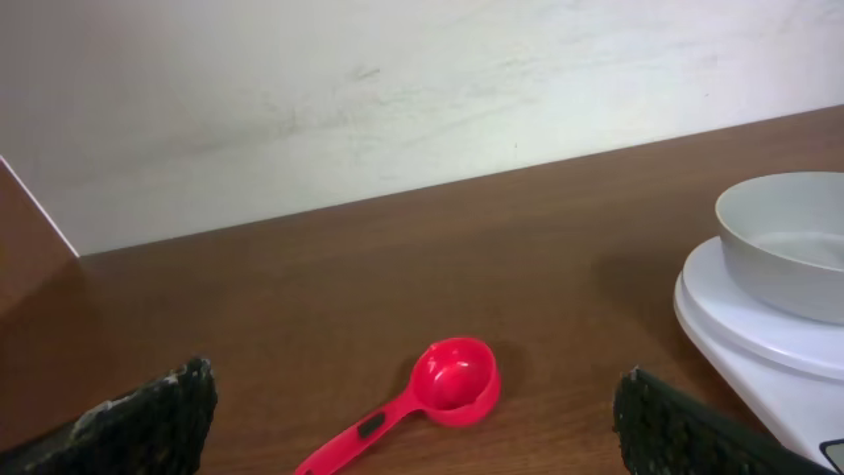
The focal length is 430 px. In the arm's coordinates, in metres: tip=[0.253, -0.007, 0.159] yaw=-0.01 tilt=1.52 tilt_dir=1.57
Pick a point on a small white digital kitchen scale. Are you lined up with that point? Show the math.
Small white digital kitchen scale: pixel (774, 350)
Spot straight below the gripper: below the picture
Error right in the picture ≈ 0.175 m
Error up in the picture ≈ 0.112 m
Picture right, in the arm's axes = (cos(yaw), sin(yaw)) = (cos(-0.01), sin(-0.01)) = (1.000, -0.010)
Picture up, in the arm's axes = (-sin(yaw), cos(yaw)) = (0.010, 1.000)
Move = error right × picture right + error up × picture up = 0.175 × (1.000, -0.010) + 0.112 × (0.010, 1.000) = (0.176, 0.110) m
New position = tip + move = (0.253, -0.007) + (0.176, 0.110) = (0.429, 0.103) m
Distance to move = √(0.176² + 0.110²) = 0.208 m
Lined up (within 0.02 m)? 0.208 ≥ 0.02, so no
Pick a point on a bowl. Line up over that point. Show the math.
Bowl: pixel (781, 210)
Spot straight below the gripper: below the picture
Error right in the picture ≈ 0.237 m
Error up in the picture ≈ 0.204 m
Picture right, in the arm's axes = (cos(yaw), sin(yaw)) = (cos(-0.01), sin(-0.01)) = (1.000, -0.010)
Picture up, in the arm's axes = (-sin(yaw), cos(yaw)) = (0.010, 1.000)
Move = error right × picture right + error up × picture up = 0.237 × (1.000, -0.010) + 0.204 × (0.010, 1.000) = (0.239, 0.202) m
New position = tip + move = (0.253, -0.007) + (0.239, 0.202) = (0.492, 0.195) m
Distance to move = √(0.239² + 0.202²) = 0.313 m
Lined up already (within 0.02 m)? 0.313 ≥ 0.02, so no
